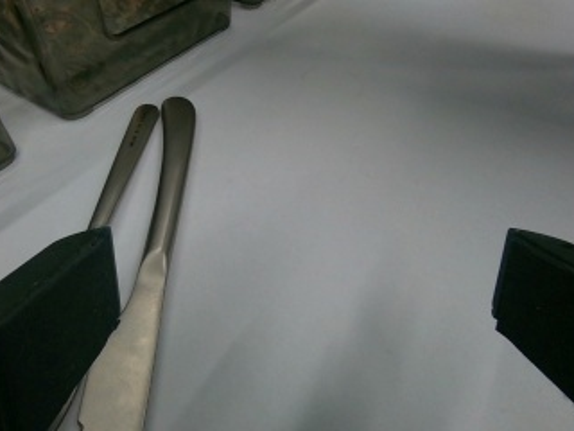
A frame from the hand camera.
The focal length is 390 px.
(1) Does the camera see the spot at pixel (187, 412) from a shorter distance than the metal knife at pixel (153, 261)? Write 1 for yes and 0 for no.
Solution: 1
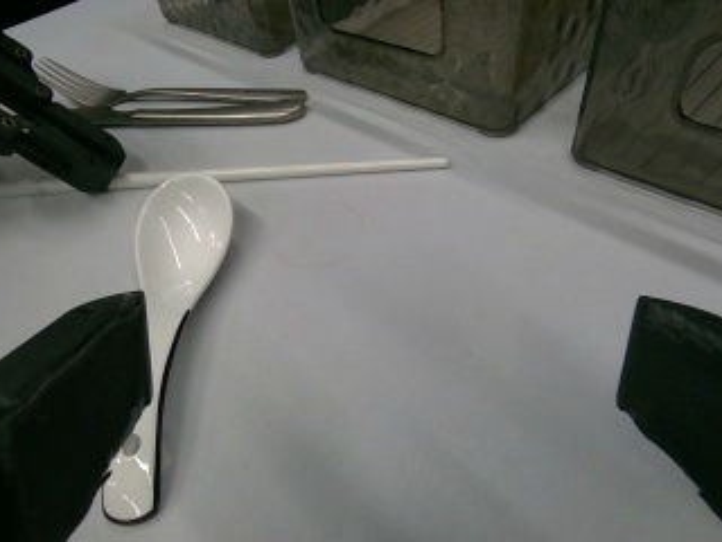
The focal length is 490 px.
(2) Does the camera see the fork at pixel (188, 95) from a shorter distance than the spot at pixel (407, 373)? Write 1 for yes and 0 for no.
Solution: 0
